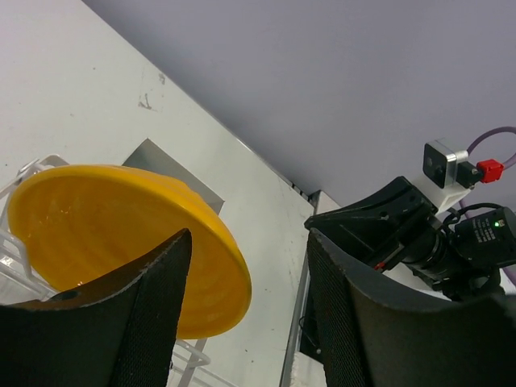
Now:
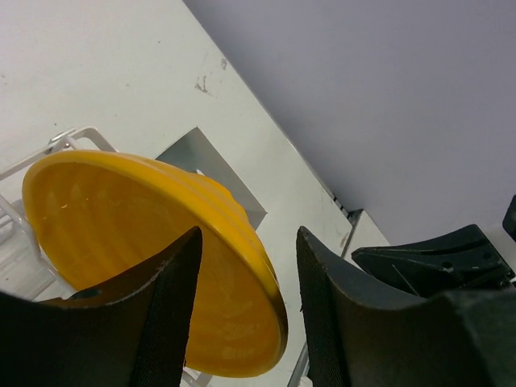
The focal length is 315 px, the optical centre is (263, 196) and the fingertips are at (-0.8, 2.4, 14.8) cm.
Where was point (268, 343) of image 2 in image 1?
[236, 301]
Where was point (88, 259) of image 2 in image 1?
[72, 266]
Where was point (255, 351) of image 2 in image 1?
[225, 311]
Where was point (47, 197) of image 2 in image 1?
[30, 218]
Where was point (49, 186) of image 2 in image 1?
[30, 207]
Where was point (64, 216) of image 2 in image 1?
[46, 231]
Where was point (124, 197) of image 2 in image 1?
[97, 203]
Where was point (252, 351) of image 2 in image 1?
[224, 311]
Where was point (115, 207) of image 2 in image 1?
[90, 217]
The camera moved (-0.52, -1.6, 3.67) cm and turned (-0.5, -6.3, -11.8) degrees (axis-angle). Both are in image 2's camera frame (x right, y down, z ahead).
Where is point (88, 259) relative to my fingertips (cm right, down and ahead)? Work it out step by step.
In image 1: (72, 266)
Lens distortion: small
Without the rotation = (72, 266) rotated by (0.5, 6.3, 11.8) degrees = (107, 224)
Disparity in y = 224 - 259 = -35 px
Pixels from centre = 224 - 196 = 28 px
Depth = (focal length · move down - pixels from centre · move ahead) / disparity = (315 · (-1.6) - 28 · 3.67) / (-35) = (-504 - 102.76) / (-35) = -606.76 / (-35) = 17.3 cm
Right of the camera = (x - centre x) · depth / focal length = (88 - 263) · 17.3 / 315 = -9.6 cm
Down from the camera = (y - centre y) · depth / focal length = (259 - 196) · 17.3 / 315 = 3.5 cm
Offset = (right, down, depth) - fingertips = (-9.6, 3.5, 17.3) - (-0.8, 2.4, 14.8) = (-8.8, 1.1, 2.5) cm
Is that point where the fingertips would close? no
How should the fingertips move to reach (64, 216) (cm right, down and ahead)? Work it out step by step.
In image 1: (46, 231)
Lens distortion: small
Without the rotation = (46, 231) rotated by (0.5, 6.3, 11.8) degrees = (91, 187)
Disparity in y = 187 - 216 = -29 px
Pixels from centre = 187 - 196 = -9 px
Depth = (focal length · move down - pixels from centre · move ahead) / disparity = (315 · (-1.6) - (-9) · 3.67) / (-29) = (-504 - (-33.03)) / (-29) = -470.97 / (-29) = 16.2 cm
Right of the camera = (x - centre x) · depth / focal length = (64 - 263) · 16.2 / 315 = -10.2 cm
Down from the camera = (y - centre y) · depth / focal length = (216 - 196) · 16.2 / 315 = 1.0 cm
Offset = (right, down, depth) - fingertips = (-10.2, 1.0, 16.2) - (-0.8, 2.4, 14.8) = (-9.4, -1.4, 1.4) cm
Is that point where the fingertips would close? no
